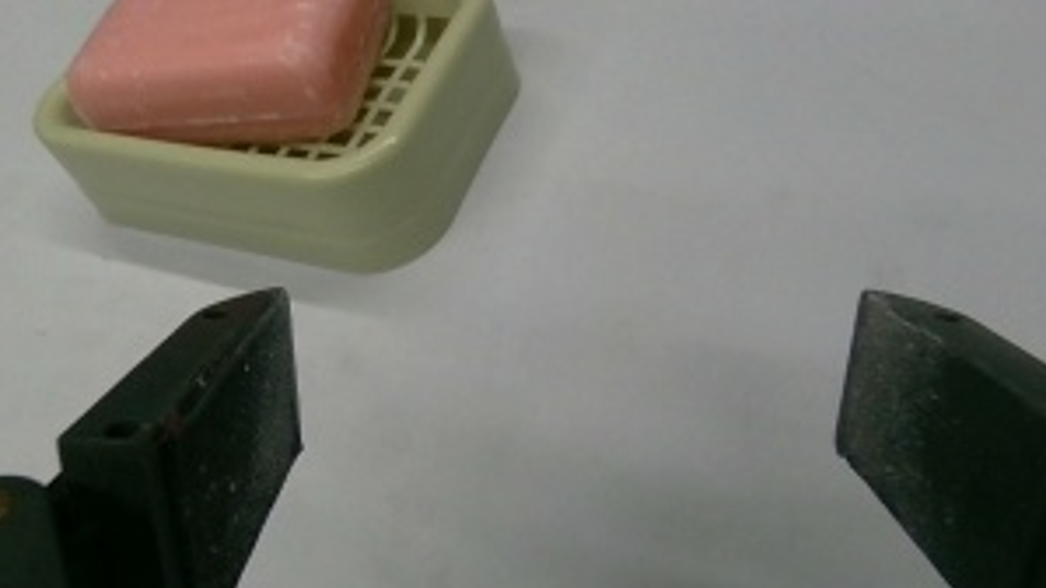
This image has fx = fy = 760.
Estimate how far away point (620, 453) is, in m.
0.154
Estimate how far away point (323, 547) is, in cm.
15.6
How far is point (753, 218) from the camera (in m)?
0.179
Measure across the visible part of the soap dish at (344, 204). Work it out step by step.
Real size ≈ 12.7 cm
Edges: (107, 219), (513, 66)
Size in the image = √((513 − 107)² + (219 − 66)²) = 434 px
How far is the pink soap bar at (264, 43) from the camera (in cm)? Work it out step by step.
Real size ≈ 7.9 cm
Edges: (85, 43), (379, 43)
Size in the image = 379 − 85 = 294 px
Distance = focal length × real size / size in the image = 760 × 7.9 / 294 = 20.4 cm
